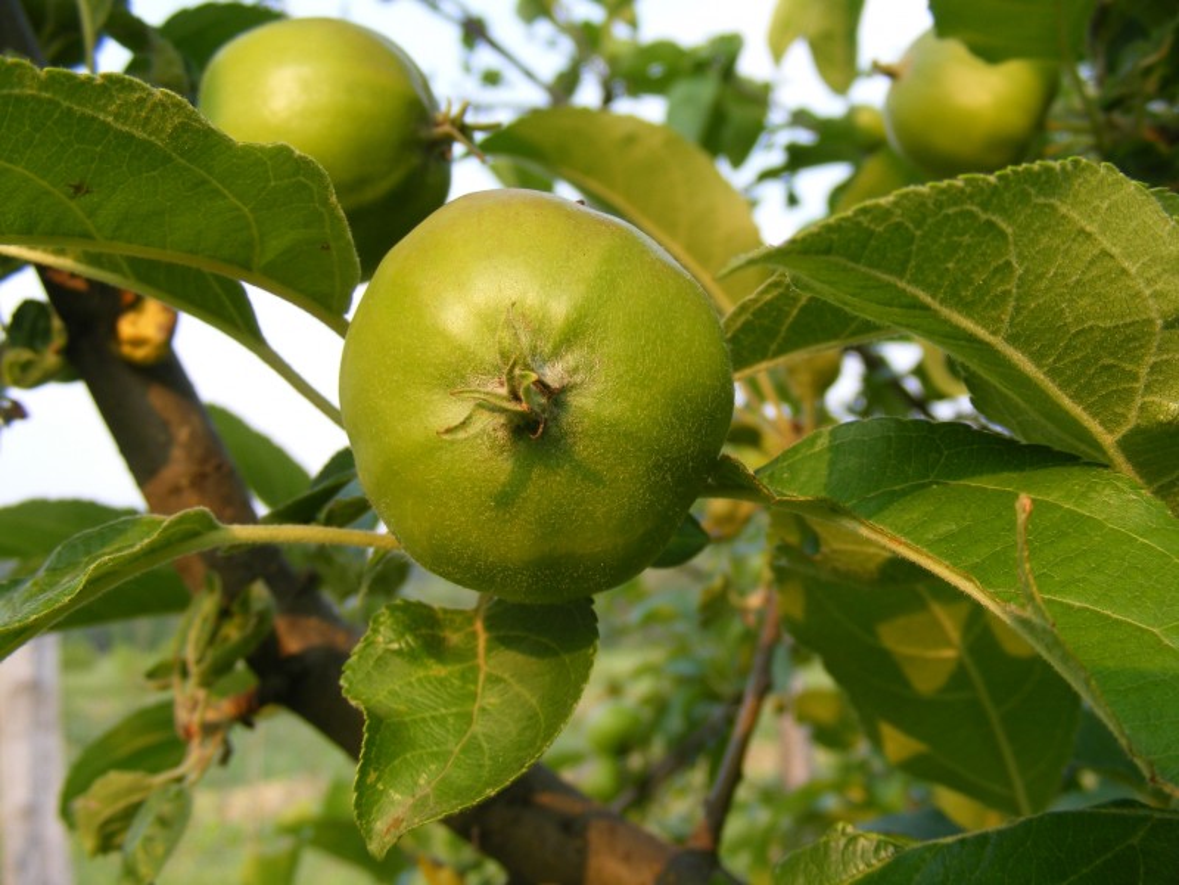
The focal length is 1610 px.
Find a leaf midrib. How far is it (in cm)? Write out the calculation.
Location: (996, 347)
Endpoints: (787, 258), (1147, 486)
Size in the image = √((1147 - 787)² + (486 - 258)²) = 426 px
Actual size ≈ 6.4 cm
Depth = focal length · actual size / size in the image = 1610 · 6.4 / 426 = 24.2 cm
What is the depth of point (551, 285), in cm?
23.4
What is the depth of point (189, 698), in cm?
31.6
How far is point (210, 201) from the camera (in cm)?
25.5
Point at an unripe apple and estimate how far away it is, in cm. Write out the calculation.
Location: (964, 106)
Endpoints: (884, 105), (1047, 109)
Size in the image = √((1047 - 884)² + (109 - 105)²) = 163 px
Actual size ≈ 4.2 cm
Depth = focal length · actual size / size in the image = 1610 · 4.2 / 163 = 41.5 cm
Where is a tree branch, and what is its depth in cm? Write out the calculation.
Location: (742, 732)
Endpoints: (706, 850), (777, 596)
Size in the image = √((777 - 706)² + (850 - 596)²) = 264 px
Actual size ≈ 5.9 cm
Depth = focal length · actual size / size in the image = 1610 · 5.9 / 264 = 36.0 cm
